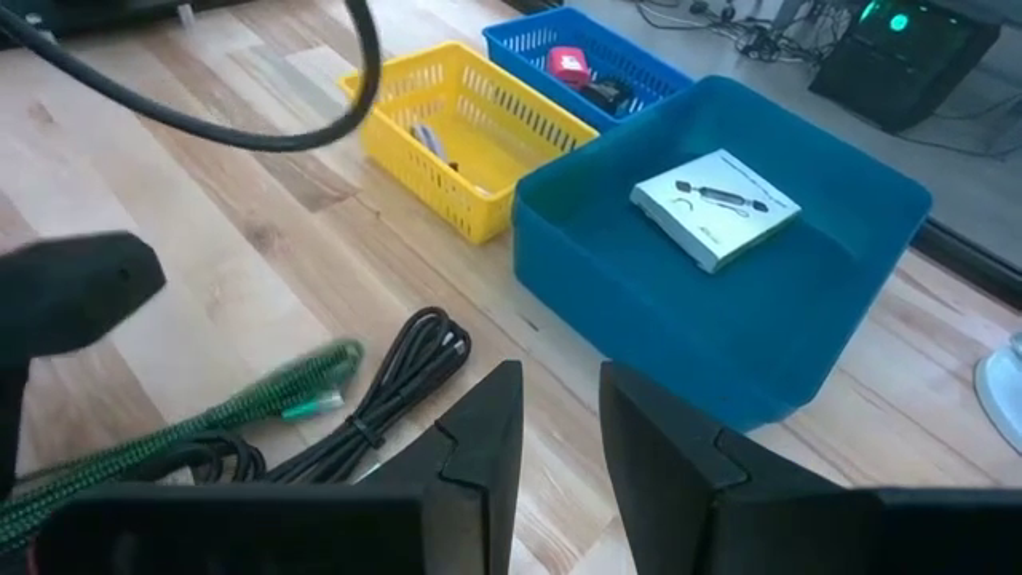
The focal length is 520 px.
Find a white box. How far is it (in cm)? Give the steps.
Location: (719, 208)
Endpoints: (677, 168), (755, 242)
Size in the image = √((755 − 677)² + (242 − 168)²) = 108 px
Real size ≈ 8.2 cm
Distance from the camera = focal length × real size / size in the image = 520 × 8.2 / 108 = 39.5 cm
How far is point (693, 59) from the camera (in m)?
2.528
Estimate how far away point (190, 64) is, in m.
0.430
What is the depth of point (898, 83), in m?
2.284
